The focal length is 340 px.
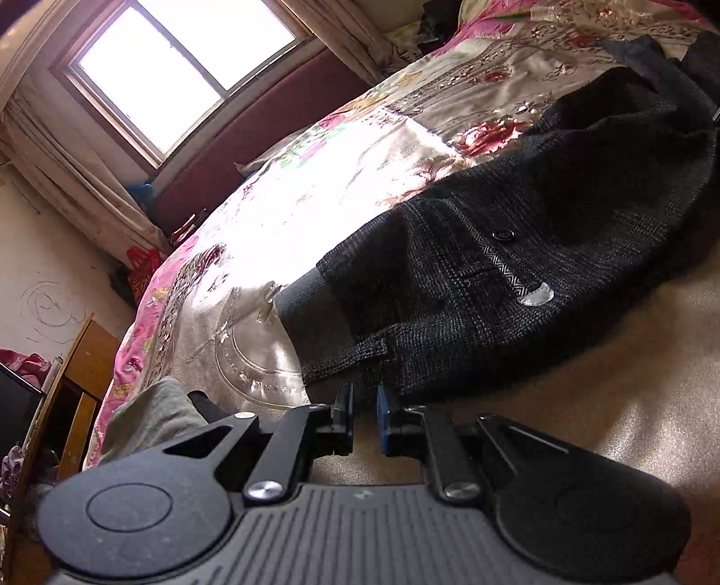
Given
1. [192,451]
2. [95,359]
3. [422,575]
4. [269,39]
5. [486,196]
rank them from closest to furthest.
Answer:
[422,575] < [192,451] < [486,196] < [95,359] < [269,39]

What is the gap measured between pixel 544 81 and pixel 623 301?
468 millimetres

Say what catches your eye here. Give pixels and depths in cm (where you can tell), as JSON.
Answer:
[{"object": "wooden cabinet", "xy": [77, 383]}, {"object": "window", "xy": [180, 68]}, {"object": "floral satin bedspread", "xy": [315, 180], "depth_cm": 58.0}, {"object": "dark red headboard", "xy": [270, 122], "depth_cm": 178.5}]

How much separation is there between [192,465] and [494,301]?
15.2 centimetres

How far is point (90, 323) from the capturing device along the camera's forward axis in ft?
3.597

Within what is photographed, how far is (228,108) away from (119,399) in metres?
1.939

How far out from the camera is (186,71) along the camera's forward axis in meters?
1.648

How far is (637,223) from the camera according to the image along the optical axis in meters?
0.145

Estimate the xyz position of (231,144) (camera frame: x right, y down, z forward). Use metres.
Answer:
(-0.826, -1.054, 1.802)

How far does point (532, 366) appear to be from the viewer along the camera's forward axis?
0.510 feet

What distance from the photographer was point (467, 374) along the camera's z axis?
0.151 m

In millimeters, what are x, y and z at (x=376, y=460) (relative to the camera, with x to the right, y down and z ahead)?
(7, 84, 179)

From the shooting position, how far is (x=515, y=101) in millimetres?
379

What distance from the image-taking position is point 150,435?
22.3cm

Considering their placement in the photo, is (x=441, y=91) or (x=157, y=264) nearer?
(x=441, y=91)

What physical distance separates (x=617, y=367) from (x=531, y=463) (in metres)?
0.106

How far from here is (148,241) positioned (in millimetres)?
1840

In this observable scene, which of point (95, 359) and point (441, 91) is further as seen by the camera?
point (95, 359)
